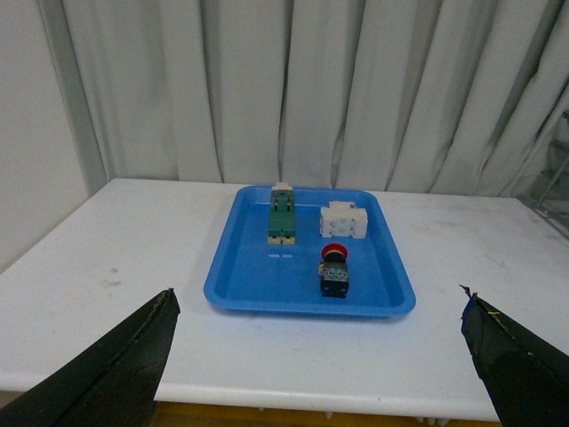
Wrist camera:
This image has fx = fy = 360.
Query: Which way must you shift to be aligned with the blue tray near x=241, y=277: left or right?
Result: left
Query: In the direction the gripper is pointing, how far off is the blue tray near x=241, y=277 (inches)? Leave out the unit.
Result: 12.3
